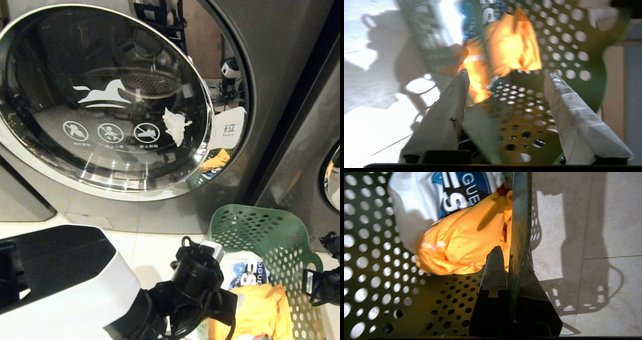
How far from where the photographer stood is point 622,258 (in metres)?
0.407

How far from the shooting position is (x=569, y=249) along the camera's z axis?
401mm

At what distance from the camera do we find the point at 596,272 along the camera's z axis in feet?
1.418

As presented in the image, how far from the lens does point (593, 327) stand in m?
0.547

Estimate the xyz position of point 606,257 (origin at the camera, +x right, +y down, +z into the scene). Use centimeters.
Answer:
(30.5, 0.3, 40.8)

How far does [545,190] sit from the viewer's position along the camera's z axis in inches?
13.05

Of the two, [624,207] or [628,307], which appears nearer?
[624,207]

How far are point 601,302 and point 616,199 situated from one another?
321 mm

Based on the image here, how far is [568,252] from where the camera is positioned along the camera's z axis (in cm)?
40.6

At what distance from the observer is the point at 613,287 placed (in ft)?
1.482

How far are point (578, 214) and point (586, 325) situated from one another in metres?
0.421

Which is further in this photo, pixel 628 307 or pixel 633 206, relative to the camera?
pixel 628 307

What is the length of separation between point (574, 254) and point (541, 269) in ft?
0.314

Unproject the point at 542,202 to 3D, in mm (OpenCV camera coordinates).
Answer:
(109, -123, 343)

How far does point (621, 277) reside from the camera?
0.434 m

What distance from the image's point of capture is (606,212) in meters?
0.351

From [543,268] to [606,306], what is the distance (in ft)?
0.873

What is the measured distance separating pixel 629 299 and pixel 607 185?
1.210 feet

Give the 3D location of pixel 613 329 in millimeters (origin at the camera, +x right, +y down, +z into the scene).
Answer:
(431, 263, 541)

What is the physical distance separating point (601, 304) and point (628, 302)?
0.076 m
